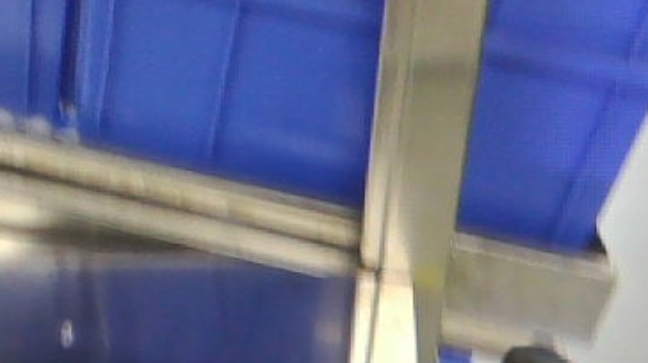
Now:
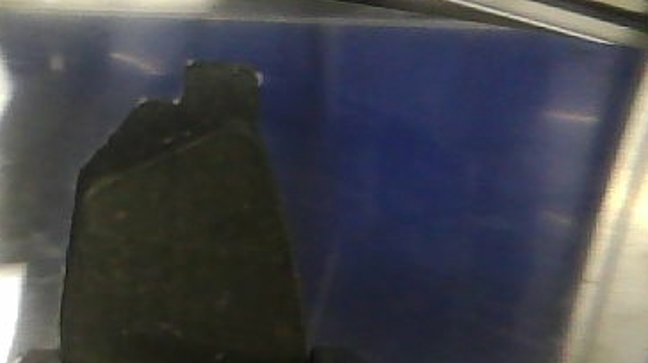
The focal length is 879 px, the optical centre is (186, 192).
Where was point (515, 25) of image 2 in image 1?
[247, 255]
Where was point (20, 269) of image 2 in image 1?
out of view
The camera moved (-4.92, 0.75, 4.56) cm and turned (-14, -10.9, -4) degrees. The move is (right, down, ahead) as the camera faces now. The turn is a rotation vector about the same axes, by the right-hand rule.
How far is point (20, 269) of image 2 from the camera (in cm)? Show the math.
Same point in image 1: out of view, so can't triangulate
Depth by eye ~ 44.7 cm
